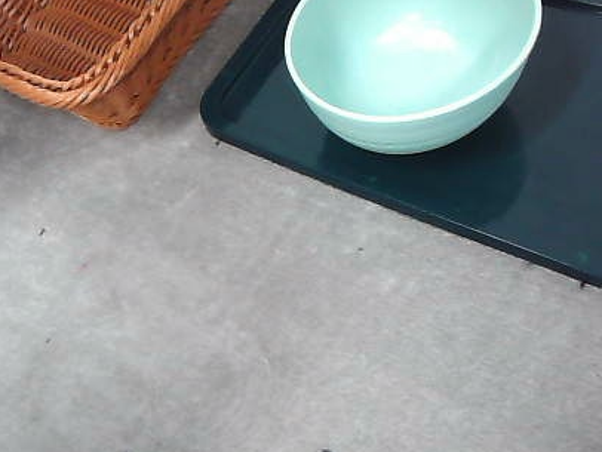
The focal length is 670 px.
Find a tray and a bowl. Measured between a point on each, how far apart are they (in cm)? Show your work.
Tray: pixel (567, 168), depth ≈ 32.7 cm
Bowl: pixel (411, 57), depth ≈ 37.6 cm
Offset across the image ≈ 9.6 cm
Depth offset = 37.6 - 32.7 = 4.9 cm
Total distance = √(offset across the image² + depth offset²) = √(9.6² + 4.9²) = 10.8 cm
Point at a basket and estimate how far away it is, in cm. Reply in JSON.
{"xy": [77, 28], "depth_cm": 48.1}
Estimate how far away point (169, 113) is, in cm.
42.8
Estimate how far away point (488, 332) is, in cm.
30.7
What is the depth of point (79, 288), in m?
0.39
